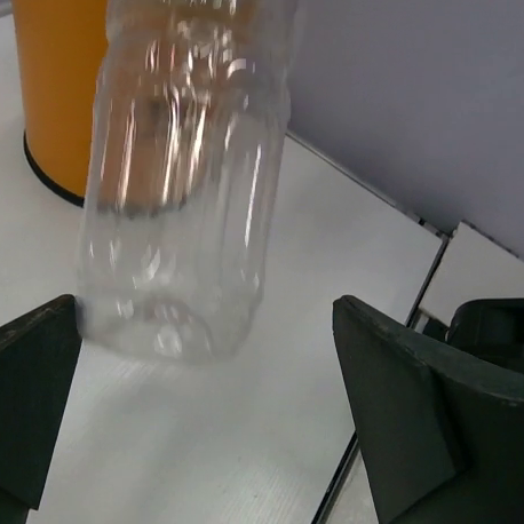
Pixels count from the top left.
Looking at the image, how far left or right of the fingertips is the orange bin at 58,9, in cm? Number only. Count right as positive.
-12.0
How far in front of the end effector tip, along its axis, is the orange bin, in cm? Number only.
27.5
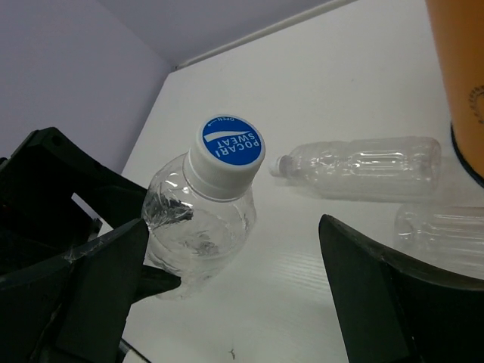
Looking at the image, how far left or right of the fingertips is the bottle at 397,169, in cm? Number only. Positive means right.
19.2
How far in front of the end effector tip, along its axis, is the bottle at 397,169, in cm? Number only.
16.1
